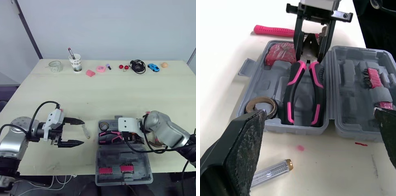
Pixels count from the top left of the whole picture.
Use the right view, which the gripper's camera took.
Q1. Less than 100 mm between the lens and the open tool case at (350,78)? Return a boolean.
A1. false

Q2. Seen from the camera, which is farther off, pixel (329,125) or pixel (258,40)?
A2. pixel (258,40)

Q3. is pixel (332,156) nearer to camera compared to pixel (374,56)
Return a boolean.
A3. true

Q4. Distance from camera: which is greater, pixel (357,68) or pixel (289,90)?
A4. pixel (357,68)

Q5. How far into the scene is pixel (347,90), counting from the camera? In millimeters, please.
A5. 256 mm

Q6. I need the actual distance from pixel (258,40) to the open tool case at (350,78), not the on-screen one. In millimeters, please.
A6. 230 mm

